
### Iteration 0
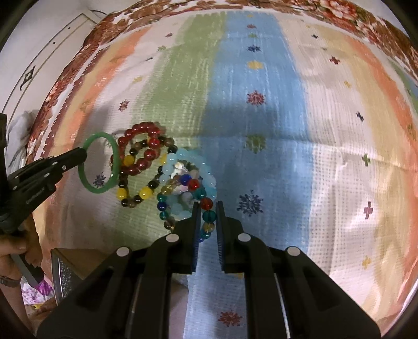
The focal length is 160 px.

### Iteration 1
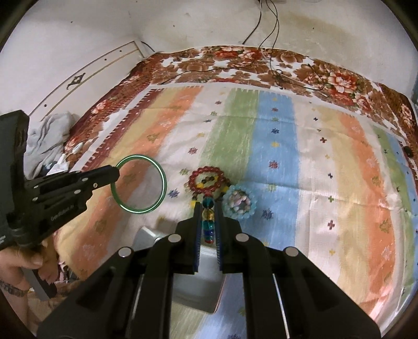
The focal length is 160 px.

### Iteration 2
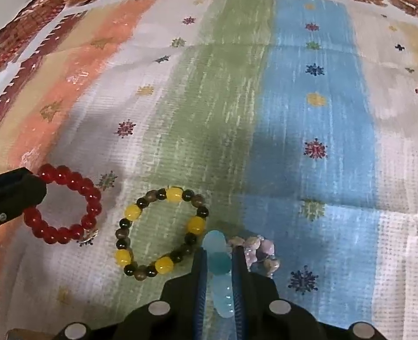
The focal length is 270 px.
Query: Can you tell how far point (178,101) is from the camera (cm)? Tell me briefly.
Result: Point (178,101) lies at roughly 28.8 centimeters from the camera.
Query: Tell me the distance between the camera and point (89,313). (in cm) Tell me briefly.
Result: Point (89,313) is at a depth of 18.7 centimeters.
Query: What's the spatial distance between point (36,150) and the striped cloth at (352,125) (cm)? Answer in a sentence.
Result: distance from point (36,150) to the striped cloth at (352,125) is roughly 36.1 centimeters
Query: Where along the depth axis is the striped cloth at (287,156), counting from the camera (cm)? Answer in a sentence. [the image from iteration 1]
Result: From where the picture was taken, the striped cloth at (287,156) is about 34.2 centimeters away.
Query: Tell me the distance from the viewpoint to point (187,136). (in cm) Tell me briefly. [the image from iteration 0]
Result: By my estimate, point (187,136) is 17.0 centimeters from the camera.
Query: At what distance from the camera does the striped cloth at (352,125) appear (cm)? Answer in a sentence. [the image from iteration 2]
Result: The striped cloth at (352,125) lies at roughly 23.9 centimeters from the camera.
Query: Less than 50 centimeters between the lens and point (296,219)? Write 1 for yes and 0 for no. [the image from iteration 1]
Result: 1
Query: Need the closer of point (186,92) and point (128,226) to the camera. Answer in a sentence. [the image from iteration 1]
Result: Of point (186,92) and point (128,226), the camera is closer to point (128,226).
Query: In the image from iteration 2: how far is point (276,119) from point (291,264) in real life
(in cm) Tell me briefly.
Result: The estimated distance from point (276,119) to point (291,264) is 13.9 centimeters.
